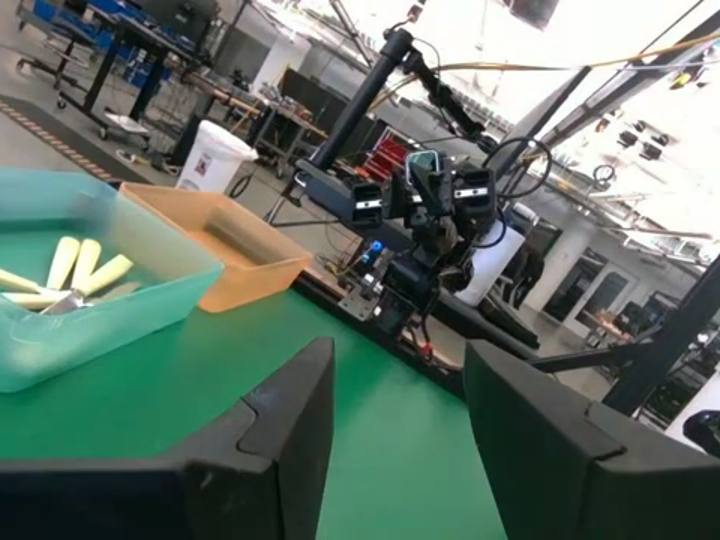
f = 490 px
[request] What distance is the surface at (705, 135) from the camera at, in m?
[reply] 3.769 metres.
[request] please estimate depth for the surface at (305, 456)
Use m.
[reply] 0.073 metres.
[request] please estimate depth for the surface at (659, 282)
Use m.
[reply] 4.054 metres.
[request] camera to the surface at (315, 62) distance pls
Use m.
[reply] 4.409 metres.
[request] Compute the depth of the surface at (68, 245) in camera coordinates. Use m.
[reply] 0.475 metres.
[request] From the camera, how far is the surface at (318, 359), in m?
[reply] 0.093 metres.
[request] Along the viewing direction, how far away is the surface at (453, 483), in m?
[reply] 0.507 metres.
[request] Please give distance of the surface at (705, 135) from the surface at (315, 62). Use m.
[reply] 3.267 metres.
